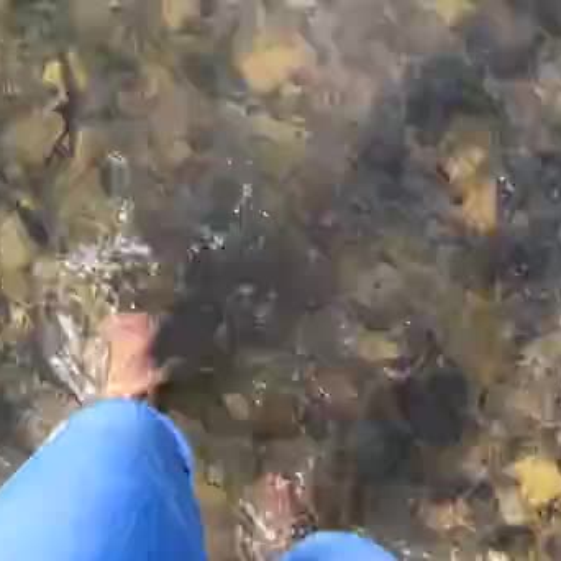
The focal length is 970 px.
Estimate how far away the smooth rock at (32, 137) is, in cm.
96.9
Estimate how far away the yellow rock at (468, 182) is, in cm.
91.2
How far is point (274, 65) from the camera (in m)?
0.938
